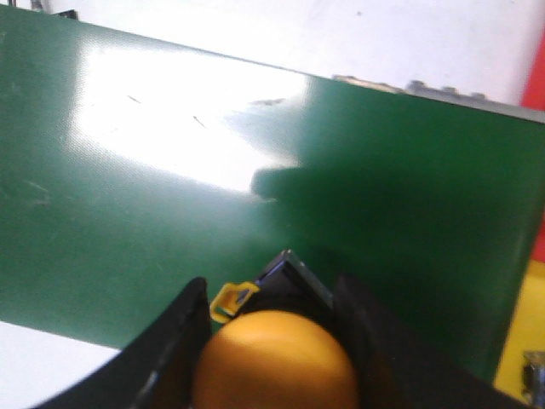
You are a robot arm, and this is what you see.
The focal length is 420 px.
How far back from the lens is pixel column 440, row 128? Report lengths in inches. approximately 7.5in
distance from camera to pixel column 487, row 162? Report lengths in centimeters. approximately 19.0cm
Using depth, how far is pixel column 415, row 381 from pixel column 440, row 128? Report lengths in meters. approximately 0.147m
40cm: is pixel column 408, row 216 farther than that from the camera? nope
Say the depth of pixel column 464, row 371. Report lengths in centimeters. approximately 7.1cm
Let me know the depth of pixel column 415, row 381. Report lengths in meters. approximately 0.067m
